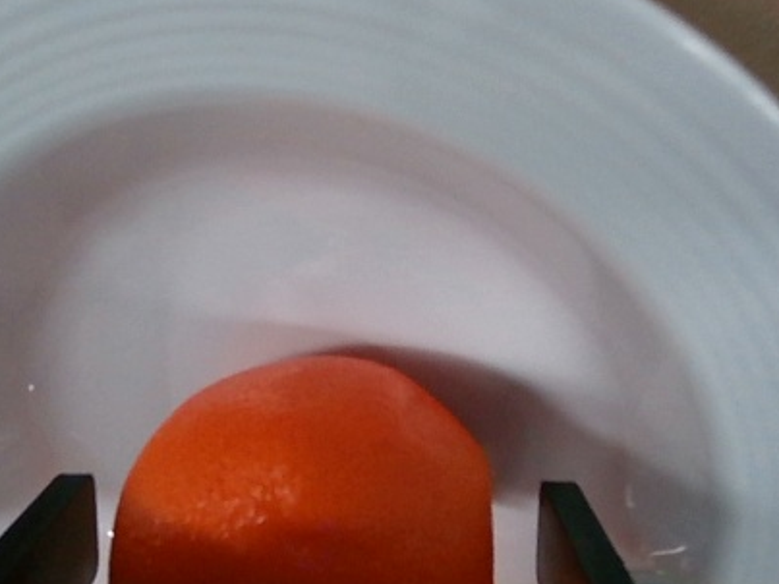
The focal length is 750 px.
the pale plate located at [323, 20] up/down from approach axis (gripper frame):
0.097 metres up
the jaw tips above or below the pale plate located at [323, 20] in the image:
below
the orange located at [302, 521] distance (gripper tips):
0.053 metres
